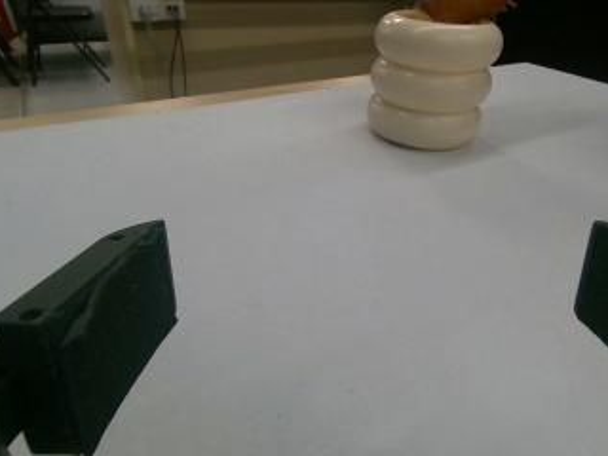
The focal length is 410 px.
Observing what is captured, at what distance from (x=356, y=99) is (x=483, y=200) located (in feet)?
0.76

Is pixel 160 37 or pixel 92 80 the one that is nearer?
pixel 160 37

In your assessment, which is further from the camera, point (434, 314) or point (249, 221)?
point (249, 221)

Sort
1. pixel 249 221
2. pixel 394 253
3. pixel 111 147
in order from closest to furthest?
pixel 394 253, pixel 249 221, pixel 111 147

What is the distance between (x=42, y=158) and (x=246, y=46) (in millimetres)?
1384

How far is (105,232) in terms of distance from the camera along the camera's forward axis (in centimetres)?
24.6

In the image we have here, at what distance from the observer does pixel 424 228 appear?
255 millimetres

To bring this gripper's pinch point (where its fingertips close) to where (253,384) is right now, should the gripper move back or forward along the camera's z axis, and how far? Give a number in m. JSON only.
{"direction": "forward", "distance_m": 0.053}

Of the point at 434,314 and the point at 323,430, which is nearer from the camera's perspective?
the point at 323,430

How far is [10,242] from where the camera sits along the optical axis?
237mm

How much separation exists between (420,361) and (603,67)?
872mm

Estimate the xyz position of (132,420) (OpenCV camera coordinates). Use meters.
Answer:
(-0.062, 0.069, 0.152)

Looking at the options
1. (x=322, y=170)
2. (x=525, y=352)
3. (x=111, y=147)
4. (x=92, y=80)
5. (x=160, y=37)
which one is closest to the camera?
(x=525, y=352)

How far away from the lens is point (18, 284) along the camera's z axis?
209 millimetres

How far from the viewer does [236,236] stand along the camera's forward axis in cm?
24.5

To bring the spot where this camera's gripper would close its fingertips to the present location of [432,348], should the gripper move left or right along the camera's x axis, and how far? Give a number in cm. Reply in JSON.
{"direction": "right", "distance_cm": 3.9}

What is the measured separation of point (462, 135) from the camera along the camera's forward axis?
0.34 meters

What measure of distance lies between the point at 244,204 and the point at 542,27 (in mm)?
929

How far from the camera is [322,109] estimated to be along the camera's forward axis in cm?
43.4

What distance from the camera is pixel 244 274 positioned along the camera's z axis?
21.8 centimetres

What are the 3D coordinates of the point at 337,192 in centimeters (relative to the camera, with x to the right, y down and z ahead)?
(2.4, -2.5, 29.0)

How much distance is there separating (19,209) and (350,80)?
0.46 m

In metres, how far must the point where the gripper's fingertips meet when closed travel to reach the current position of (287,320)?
0.09

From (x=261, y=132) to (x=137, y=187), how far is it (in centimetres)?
13.0

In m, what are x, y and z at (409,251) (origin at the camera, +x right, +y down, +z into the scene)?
(0.061, 0.014, 0.236)

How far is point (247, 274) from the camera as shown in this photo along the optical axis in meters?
0.22

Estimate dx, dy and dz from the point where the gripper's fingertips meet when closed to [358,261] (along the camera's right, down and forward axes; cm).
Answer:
(1.3, 1.6, 11.7)
